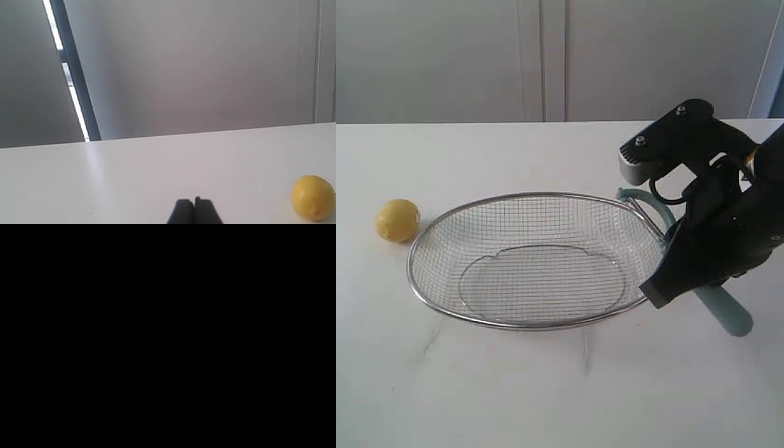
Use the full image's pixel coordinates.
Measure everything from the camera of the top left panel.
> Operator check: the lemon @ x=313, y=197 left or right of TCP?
Right.
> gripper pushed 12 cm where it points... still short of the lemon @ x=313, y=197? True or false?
True.
